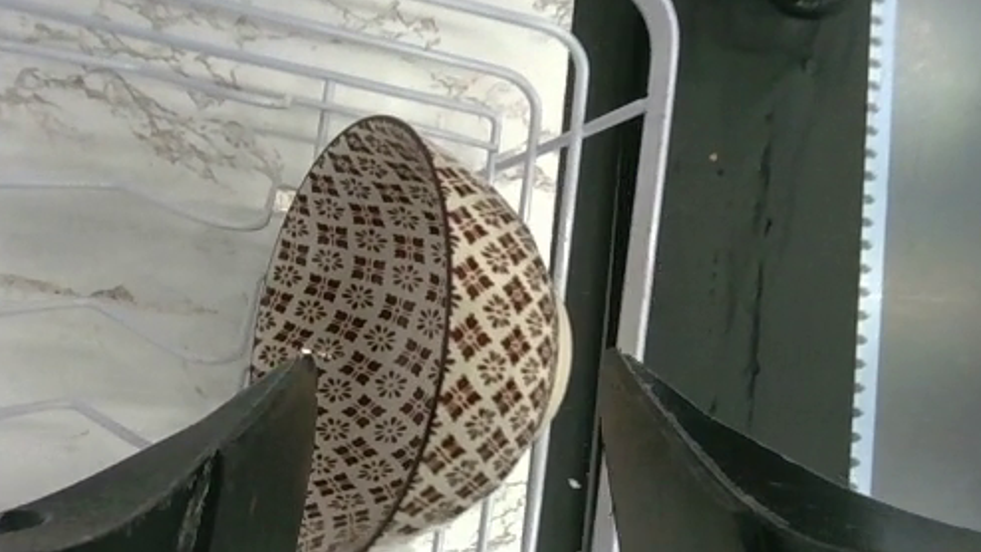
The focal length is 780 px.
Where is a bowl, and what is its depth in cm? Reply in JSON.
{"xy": [408, 275], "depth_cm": 25.1}
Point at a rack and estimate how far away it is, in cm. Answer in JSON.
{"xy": [86, 84], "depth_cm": 26.7}
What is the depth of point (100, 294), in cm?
26.3
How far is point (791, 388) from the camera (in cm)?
33.4
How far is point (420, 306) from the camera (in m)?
0.253
